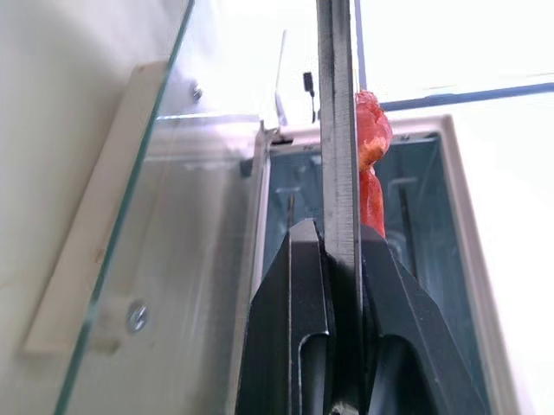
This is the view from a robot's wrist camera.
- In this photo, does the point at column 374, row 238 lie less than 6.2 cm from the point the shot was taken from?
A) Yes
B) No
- B
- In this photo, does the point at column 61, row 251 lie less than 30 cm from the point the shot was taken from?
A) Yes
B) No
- A
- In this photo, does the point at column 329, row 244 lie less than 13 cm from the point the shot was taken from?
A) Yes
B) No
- A
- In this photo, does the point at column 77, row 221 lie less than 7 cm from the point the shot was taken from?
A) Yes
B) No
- B
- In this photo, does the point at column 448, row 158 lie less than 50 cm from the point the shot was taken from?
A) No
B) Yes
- B
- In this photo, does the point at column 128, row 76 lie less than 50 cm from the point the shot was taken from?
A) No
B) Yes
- B
